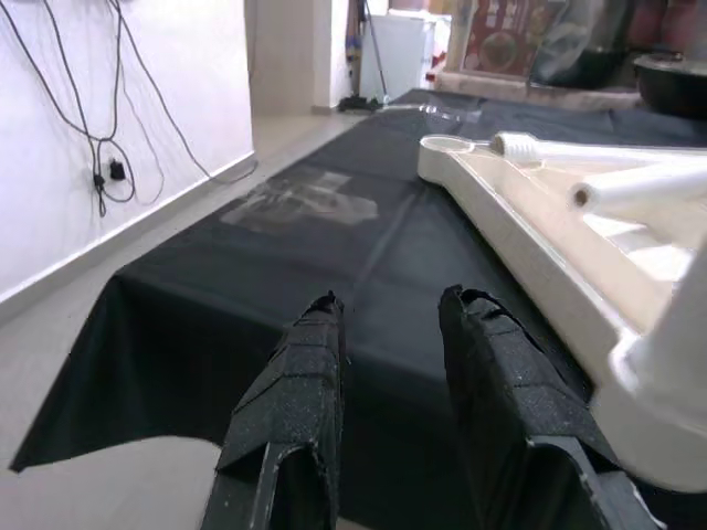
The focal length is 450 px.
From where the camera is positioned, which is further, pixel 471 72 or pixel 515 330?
pixel 471 72

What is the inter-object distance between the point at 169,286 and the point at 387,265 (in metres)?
0.140

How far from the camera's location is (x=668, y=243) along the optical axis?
0.316 meters

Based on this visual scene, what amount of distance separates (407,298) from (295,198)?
0.553ft

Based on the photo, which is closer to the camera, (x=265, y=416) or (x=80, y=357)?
(x=265, y=416)

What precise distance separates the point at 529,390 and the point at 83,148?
1661mm

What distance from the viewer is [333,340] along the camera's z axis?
8.1 cm

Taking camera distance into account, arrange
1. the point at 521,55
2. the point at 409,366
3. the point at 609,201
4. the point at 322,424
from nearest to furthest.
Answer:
the point at 322,424 → the point at 409,366 → the point at 609,201 → the point at 521,55

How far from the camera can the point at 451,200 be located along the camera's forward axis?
1.356 ft

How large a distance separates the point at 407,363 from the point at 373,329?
0.031m

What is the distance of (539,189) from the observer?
0.342 m

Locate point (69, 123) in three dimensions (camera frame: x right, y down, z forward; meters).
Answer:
(-0.873, -0.418, 1.341)

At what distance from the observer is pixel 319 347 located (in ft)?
0.254

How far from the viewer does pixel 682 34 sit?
3.335 ft

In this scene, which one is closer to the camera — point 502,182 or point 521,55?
point 502,182

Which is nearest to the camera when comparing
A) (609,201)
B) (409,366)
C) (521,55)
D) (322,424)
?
(322,424)

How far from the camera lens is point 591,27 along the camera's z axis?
1.070m

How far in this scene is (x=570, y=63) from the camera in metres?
1.107

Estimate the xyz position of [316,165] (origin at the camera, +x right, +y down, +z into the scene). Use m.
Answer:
(-0.041, -0.101, 0.474)

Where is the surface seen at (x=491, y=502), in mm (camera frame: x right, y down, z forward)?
(21, 38, 68)

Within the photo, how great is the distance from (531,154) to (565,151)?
35 millimetres

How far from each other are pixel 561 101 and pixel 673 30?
27.9 cm

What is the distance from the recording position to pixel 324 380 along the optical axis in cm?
7.0
